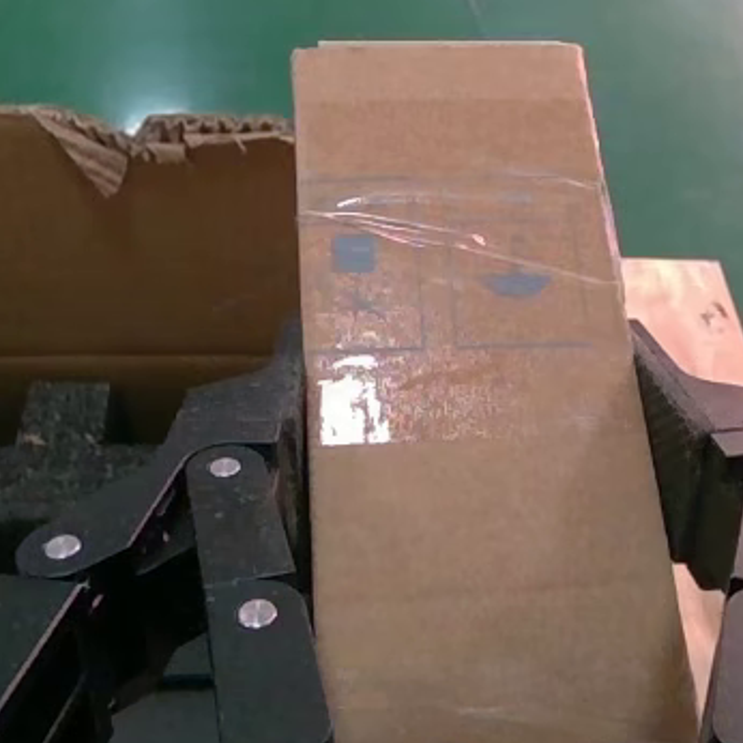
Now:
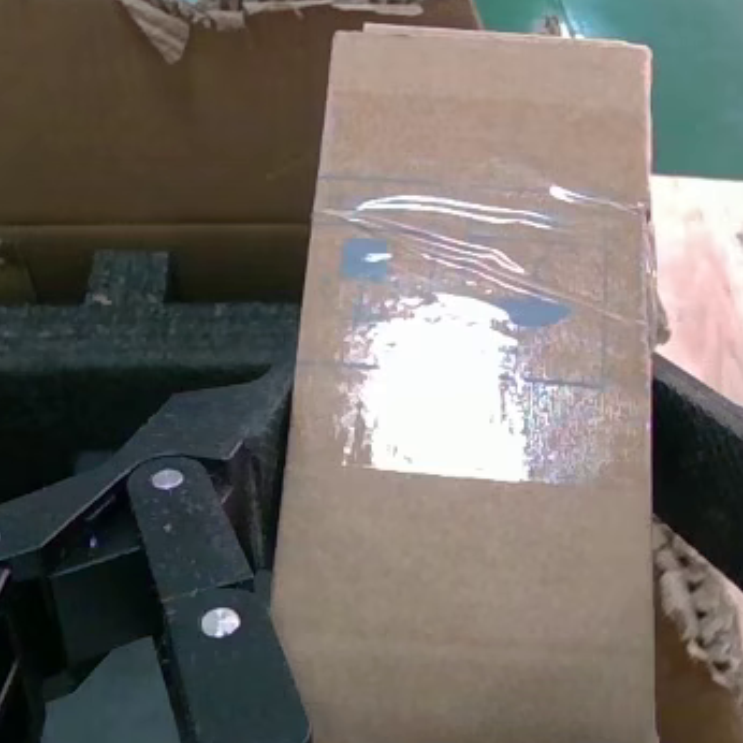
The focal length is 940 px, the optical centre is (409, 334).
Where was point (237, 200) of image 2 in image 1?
[184, 327]
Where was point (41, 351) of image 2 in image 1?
out of view
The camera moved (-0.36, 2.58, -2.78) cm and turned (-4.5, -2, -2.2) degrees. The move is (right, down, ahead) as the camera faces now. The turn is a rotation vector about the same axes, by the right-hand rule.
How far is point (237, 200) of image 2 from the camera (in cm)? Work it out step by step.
Same point in image 1: (184, 327)
Lens distortion: small
Without the rotation = (184, 327) rotated by (4.5, 2, 2.2) degrees = (219, 245)
Shift in y = 245 − 200 = 45 px
Pixels from centre = 245 − 334 = -89 px
Depth = (focal length × move down − pixels from centre × move ahead) / shift = (940 × 2.58 − (-89) × (-2.78)) / 45 = (2425.2 − 247.42) / 45 = 2177.78 / 45 = 48.4 cm
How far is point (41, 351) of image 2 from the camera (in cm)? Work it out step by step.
Same point in image 1: out of view, so can't triangulate
Estimated depth ≈ 45.4 cm
